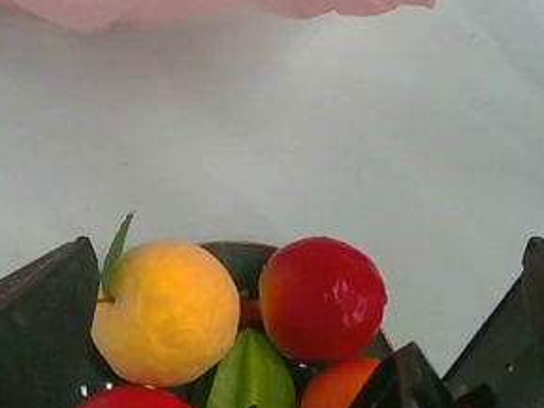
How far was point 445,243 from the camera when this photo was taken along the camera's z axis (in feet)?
1.808

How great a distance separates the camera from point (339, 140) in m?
0.552

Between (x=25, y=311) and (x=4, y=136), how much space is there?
0.379 meters

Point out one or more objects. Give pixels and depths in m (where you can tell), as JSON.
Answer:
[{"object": "yellow-orange fruit", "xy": [164, 313], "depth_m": 0.381}, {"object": "orange", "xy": [334, 401]}]

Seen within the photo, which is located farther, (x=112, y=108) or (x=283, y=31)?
(x=283, y=31)

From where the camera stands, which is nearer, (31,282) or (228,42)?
(31,282)

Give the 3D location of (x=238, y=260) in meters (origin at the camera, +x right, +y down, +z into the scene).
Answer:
(-0.021, 0.035, 0.462)

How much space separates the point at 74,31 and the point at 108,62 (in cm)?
3.1

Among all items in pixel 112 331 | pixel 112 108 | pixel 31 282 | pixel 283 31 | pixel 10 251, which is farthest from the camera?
pixel 283 31

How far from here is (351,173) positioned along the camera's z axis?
54.4 cm

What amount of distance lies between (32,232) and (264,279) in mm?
145

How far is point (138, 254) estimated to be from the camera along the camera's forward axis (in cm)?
40.2

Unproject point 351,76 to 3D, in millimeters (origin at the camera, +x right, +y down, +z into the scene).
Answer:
(63, -102, 578)

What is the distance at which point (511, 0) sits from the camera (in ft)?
2.204

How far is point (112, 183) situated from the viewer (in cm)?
48.1

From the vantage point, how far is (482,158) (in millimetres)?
592

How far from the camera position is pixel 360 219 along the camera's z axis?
0.533 metres

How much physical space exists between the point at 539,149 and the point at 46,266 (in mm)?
560
